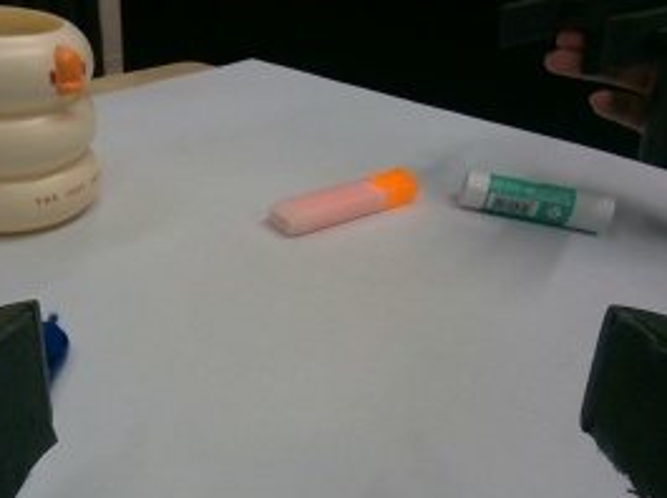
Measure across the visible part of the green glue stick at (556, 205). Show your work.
Real span ≈ 9.6 cm
Opposite edges: (464, 187), (610, 216)
Span in pixels = √((610 − 464)² + (216 − 187)²) = 149 px
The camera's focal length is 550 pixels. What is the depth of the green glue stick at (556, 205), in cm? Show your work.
Depth = focal length × real span ÷ span in pixels = 550 × 9.6 ÷ 149 = 35.4 cm
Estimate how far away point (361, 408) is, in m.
0.218
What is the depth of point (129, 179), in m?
0.371
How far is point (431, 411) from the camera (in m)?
0.222
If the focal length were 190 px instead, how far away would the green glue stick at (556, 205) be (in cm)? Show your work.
Depth = focal length × real span ÷ span in pixels = 190 × 9.6 ÷ 149 = 12.2 cm
